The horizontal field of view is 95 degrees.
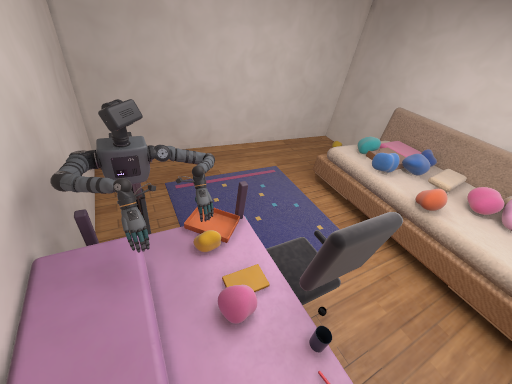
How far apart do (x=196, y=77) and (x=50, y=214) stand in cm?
269.1

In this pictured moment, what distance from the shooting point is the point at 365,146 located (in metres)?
3.179

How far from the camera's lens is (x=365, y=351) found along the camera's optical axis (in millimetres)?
1822

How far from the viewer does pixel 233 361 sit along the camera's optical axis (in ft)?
3.181

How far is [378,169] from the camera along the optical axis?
2914 millimetres

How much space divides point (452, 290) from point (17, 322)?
3.084 meters

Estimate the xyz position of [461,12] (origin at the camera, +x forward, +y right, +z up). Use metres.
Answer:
(2.935, 2.579, 2.252)

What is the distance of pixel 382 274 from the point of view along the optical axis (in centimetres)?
243.8

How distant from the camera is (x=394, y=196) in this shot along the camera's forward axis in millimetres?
2621

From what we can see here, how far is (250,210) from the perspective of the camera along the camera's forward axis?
288.7 cm

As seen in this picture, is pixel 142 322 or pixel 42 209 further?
pixel 42 209

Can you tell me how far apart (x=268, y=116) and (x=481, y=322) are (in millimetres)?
3809

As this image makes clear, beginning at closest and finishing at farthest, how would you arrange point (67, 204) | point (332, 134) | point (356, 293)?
1. point (67, 204)
2. point (356, 293)
3. point (332, 134)

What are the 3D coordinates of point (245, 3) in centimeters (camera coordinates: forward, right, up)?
(303.6, -13.6, 244.6)

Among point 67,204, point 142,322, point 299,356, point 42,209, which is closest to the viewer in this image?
point 142,322

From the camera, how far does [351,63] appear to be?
4.392m

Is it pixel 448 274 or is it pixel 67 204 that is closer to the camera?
pixel 67 204

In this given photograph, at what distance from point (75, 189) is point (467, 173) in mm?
4052

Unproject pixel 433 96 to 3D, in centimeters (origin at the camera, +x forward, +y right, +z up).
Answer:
(335.2, 254.4, 136.9)

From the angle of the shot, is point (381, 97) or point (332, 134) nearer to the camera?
point (381, 97)

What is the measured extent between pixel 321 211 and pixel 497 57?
2703 mm

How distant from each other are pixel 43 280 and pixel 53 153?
1.003 m

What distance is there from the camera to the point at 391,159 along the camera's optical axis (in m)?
2.773
